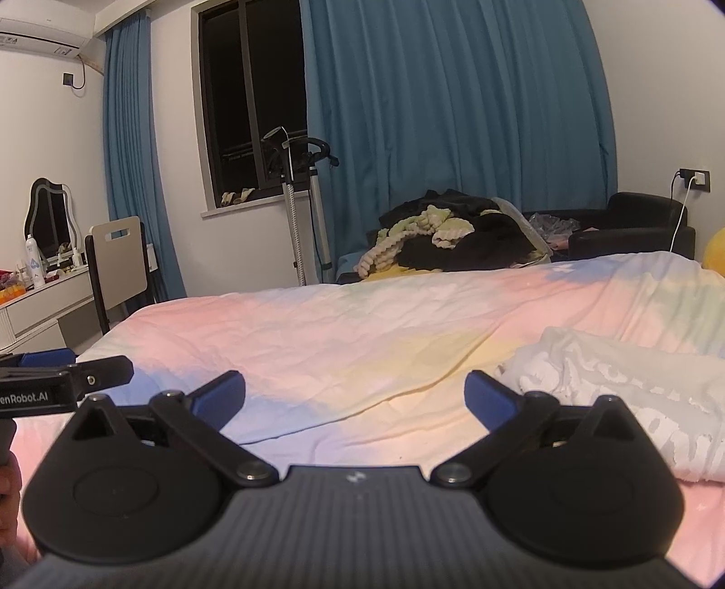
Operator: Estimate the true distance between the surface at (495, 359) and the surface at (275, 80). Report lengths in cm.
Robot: Between the surface at (495, 359) and the surface at (275, 80), the distance is 186.4 centimeters.
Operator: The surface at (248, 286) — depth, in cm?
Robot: Seen from the camera, the surface at (248, 286) lies at a depth of 188.6 centimeters.
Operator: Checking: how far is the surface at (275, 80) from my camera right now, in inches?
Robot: In camera coordinates, the surface at (275, 80) has a depth of 63.0 inches.
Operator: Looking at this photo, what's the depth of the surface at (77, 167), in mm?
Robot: The surface at (77, 167) is at a depth of 1387 millimeters.
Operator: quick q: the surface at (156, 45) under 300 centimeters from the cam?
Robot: Yes
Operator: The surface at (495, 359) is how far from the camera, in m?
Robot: Seen from the camera, the surface at (495, 359) lies at a depth of 0.410 meters.
